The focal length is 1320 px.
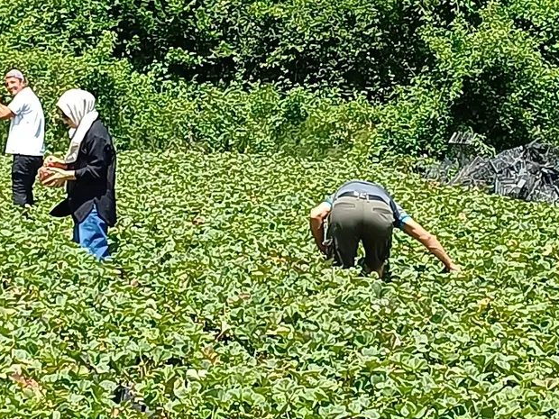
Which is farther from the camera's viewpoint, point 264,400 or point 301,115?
point 301,115

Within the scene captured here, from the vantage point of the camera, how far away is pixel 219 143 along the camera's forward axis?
67.1 ft

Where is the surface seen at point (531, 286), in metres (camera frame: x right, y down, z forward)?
(1.51, 0.46, 7.98)

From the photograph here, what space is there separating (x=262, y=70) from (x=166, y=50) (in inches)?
67.8

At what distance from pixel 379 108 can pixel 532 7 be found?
9.85ft

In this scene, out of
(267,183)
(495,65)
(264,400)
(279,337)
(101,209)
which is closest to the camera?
(264,400)

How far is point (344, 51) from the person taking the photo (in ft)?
74.0

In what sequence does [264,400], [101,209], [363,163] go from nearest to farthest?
[264,400] → [101,209] → [363,163]

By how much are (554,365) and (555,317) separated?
127cm

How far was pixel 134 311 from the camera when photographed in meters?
6.55

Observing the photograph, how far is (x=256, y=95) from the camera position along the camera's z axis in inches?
839

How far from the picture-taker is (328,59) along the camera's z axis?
22626 mm

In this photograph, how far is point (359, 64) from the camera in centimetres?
2255

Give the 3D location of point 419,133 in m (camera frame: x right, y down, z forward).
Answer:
(2.23, -1.21, 21.26)

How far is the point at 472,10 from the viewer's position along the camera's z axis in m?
22.1

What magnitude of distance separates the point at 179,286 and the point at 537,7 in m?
15.6

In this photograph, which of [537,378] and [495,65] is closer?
[537,378]

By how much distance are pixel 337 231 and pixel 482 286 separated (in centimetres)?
93

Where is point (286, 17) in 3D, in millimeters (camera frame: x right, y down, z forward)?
(110, -3249, 22516)

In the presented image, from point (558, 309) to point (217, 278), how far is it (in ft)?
6.22

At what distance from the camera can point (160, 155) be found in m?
17.3

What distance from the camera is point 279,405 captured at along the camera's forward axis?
494cm
